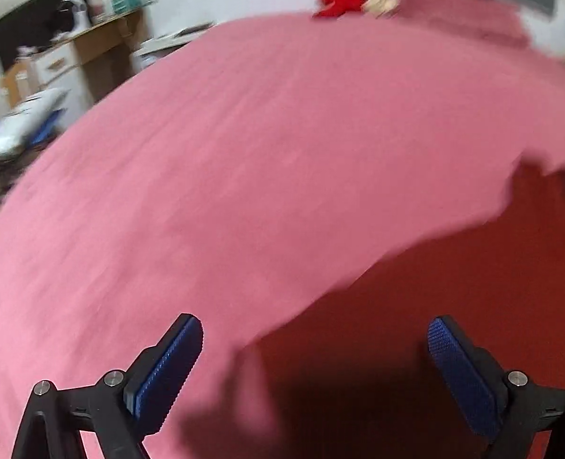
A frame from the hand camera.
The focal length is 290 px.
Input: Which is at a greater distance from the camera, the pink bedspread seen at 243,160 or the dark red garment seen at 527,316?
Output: the pink bedspread
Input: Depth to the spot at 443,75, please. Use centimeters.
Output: 33.6 centimeters
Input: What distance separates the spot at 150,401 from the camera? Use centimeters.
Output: 6.9 centimeters
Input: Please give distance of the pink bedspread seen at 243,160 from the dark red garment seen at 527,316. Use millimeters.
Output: 239 millimeters
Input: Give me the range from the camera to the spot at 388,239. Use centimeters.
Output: 16.9 centimeters
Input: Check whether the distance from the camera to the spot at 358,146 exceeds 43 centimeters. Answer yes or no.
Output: no
